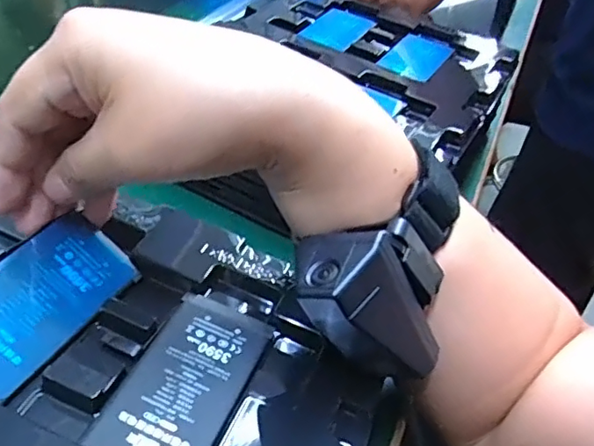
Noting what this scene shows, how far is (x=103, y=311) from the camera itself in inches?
9.53

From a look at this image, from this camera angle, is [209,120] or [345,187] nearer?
[209,120]

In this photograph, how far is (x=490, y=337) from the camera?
248mm

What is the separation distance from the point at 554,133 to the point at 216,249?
591mm

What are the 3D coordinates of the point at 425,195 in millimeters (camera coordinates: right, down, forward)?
(50, -10, 230)

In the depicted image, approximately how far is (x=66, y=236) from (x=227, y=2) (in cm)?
57.0

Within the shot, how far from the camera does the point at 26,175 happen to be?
0.763 feet

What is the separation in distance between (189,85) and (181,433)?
126mm

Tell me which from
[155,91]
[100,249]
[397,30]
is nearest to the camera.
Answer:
[155,91]

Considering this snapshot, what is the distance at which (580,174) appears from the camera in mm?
602

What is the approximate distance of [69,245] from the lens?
0.831ft

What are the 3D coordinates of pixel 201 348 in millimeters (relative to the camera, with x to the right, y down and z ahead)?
(-41, 54, 241)

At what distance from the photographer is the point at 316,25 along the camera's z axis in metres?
0.513

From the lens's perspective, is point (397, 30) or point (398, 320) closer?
point (398, 320)

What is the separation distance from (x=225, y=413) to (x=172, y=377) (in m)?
0.027

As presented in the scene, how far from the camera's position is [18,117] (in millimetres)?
212

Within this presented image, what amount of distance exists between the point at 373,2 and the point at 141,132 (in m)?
0.430

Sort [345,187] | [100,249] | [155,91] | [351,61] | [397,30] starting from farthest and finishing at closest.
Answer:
1. [397,30]
2. [351,61]
3. [100,249]
4. [345,187]
5. [155,91]

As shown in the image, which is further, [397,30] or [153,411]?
[397,30]

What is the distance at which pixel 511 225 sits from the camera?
0.686 metres

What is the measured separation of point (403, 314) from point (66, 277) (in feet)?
0.474

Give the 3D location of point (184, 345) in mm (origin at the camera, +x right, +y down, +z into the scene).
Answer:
(-48, 52, 240)

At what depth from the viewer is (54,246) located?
249mm
